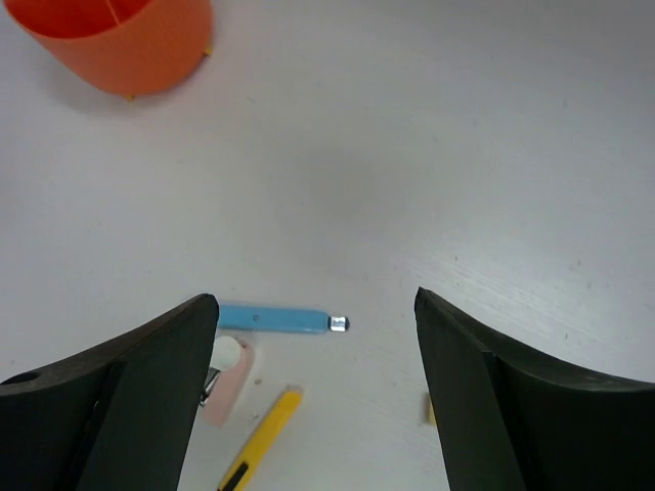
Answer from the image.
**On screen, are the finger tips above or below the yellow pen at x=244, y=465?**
Above.

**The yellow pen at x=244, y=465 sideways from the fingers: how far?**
Left 59mm.

